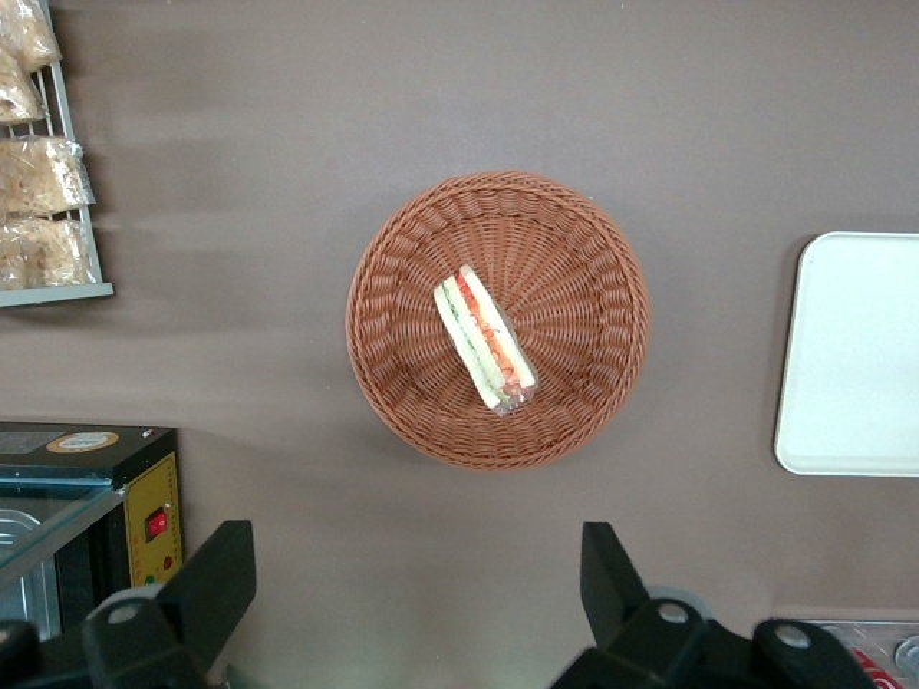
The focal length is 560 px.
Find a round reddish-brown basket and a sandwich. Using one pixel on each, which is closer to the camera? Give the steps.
Round reddish-brown basket: pixel (395, 373), depth ≈ 58.2 cm
Sandwich: pixel (487, 343), depth ≈ 50.2 cm
Compare the depths: 50.2 < 58.2
Closer to the camera: sandwich
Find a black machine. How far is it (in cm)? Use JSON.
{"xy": [86, 503], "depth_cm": 47.1}
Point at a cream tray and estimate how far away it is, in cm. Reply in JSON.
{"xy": [862, 361], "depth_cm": 60.0}
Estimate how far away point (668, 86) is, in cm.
55.2
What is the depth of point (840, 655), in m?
0.092
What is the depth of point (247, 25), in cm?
54.3
